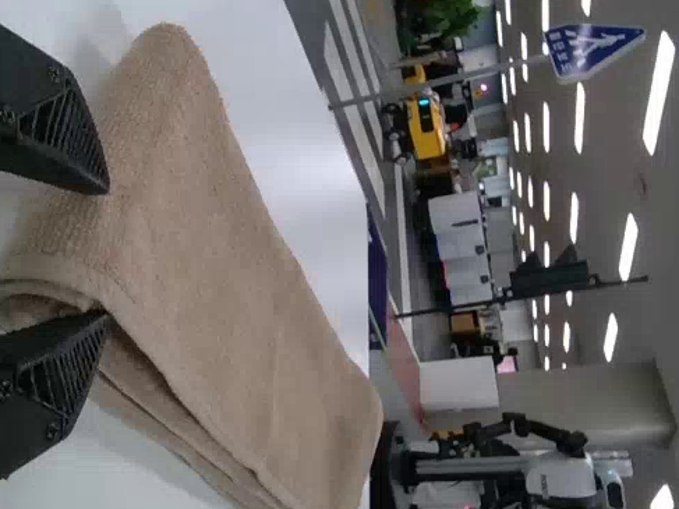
Point x=324, y=35: more than 300cm from the lens or not?
Answer:
yes
Point x=498, y=400: more than 430cm from the lens or not?
Answer:
yes
Point x=644, y=221: more than 400cm from the lens or not?
Answer:
yes
Point x=597, y=456: more than 210cm from the lens or not?
Answer:
yes
Point x=448, y=456: more than 100cm from the lens or not?
Answer:
yes
Point x=451, y=251: more than 2000cm from the lens or not?
Answer:
no
what is distance between point x=644, y=221 and point x=662, y=211
Tell me briefly.
Answer:
About 53cm, straight-line.
